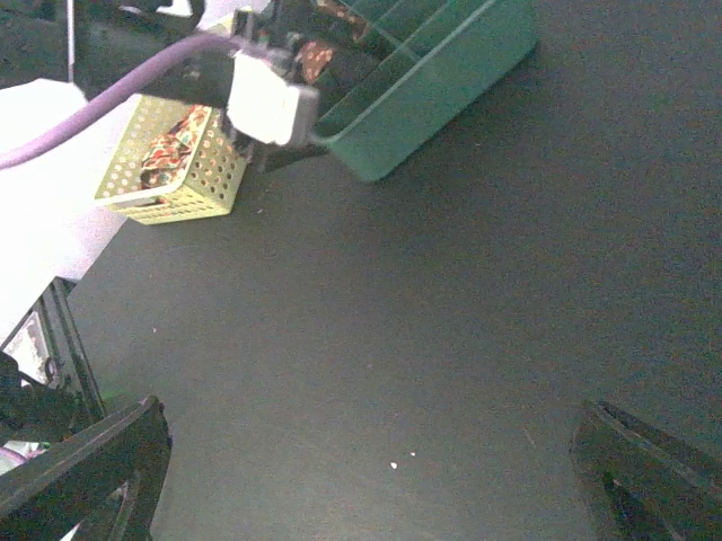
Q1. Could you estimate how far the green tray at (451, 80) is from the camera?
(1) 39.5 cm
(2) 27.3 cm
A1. 1

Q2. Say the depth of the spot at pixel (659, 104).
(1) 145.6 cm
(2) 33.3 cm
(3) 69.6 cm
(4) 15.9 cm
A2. 2

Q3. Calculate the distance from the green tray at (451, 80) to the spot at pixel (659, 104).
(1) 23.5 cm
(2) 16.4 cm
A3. 2

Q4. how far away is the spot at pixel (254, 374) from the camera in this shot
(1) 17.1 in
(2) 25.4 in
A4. 1

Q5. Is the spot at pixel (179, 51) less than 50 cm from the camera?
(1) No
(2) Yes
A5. 2

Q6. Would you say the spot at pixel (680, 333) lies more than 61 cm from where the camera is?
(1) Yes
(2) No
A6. 2

